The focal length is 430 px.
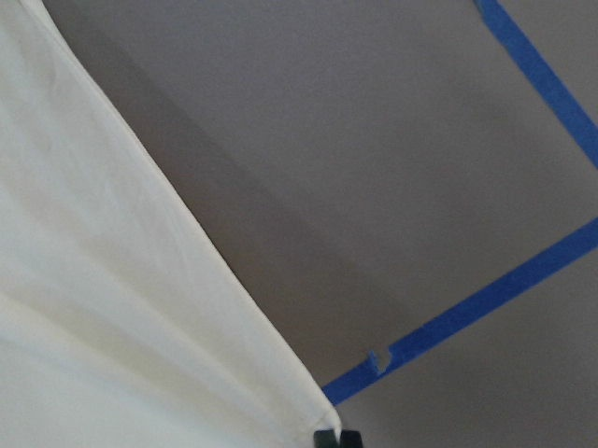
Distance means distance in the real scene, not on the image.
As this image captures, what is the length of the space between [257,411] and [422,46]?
0.565 feet

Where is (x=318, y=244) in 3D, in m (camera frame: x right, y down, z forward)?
(0.008, 0.010, 0.200)

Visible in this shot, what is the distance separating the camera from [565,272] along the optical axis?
0.179m

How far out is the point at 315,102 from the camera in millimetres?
203

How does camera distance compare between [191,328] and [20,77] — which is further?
[20,77]

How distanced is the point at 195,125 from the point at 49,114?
71 millimetres

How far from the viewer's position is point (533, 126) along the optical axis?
18.5cm

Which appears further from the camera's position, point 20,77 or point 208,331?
point 20,77

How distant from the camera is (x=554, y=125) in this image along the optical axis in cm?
18.3

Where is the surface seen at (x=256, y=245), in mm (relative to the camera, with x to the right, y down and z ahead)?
(-21, 11, 205)

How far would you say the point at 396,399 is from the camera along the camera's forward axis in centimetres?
19.0

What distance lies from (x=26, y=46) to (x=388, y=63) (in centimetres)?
18.3

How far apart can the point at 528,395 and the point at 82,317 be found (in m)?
0.197

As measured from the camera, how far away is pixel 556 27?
184 mm

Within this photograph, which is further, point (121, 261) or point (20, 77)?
point (20, 77)

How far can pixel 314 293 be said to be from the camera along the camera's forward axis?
0.652 ft

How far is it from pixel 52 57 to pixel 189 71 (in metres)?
0.071

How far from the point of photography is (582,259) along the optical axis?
7.02 inches

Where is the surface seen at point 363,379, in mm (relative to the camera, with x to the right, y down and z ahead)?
(28, 70, 193)

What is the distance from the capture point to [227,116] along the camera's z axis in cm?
21.1

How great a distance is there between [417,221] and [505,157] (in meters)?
0.046
